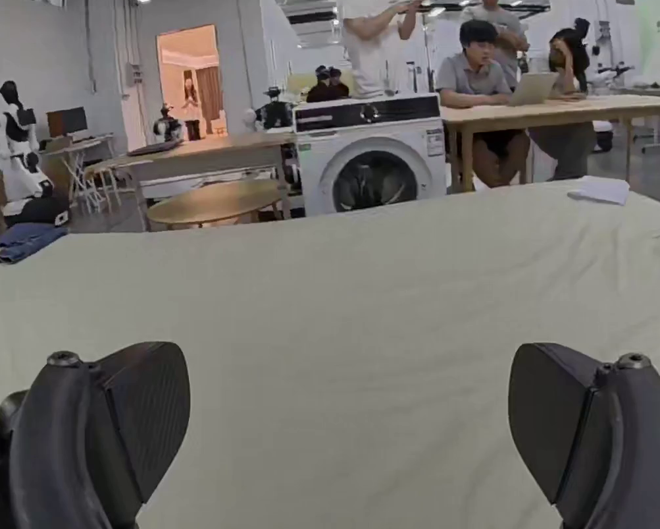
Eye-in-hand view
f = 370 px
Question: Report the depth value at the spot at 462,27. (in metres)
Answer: 1.83

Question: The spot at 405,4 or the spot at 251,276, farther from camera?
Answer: spot at 405,4

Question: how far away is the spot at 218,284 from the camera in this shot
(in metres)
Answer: 0.68

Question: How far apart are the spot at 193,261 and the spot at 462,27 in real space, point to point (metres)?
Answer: 2.06

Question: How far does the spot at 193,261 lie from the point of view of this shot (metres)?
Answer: 0.79

